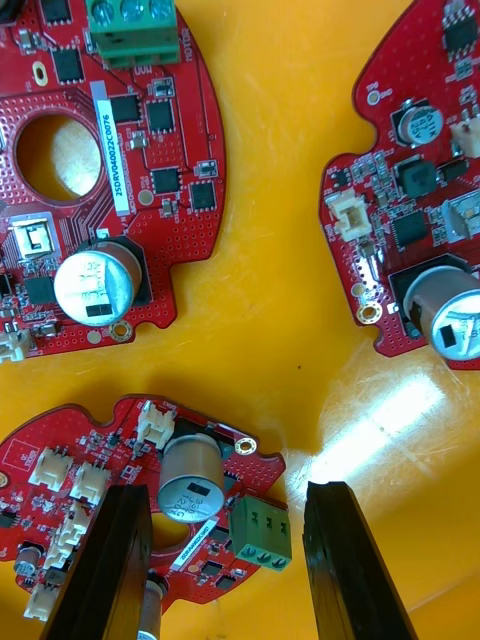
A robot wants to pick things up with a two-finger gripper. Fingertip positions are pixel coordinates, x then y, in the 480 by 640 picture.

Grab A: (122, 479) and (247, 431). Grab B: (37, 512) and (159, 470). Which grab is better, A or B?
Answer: A

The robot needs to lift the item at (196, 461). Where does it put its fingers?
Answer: [[91, 452], [267, 465]]

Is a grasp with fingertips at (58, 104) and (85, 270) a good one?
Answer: No

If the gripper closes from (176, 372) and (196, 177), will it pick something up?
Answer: No

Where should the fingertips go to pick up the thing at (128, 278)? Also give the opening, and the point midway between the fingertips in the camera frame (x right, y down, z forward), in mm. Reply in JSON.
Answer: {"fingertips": [[39, 213], [168, 328]], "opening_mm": 39, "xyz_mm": [-28, -8, 91]}

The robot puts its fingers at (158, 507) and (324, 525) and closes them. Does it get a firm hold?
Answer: No

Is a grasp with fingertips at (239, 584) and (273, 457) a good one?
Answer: Yes

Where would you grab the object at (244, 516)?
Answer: [[237, 562], [287, 483]]

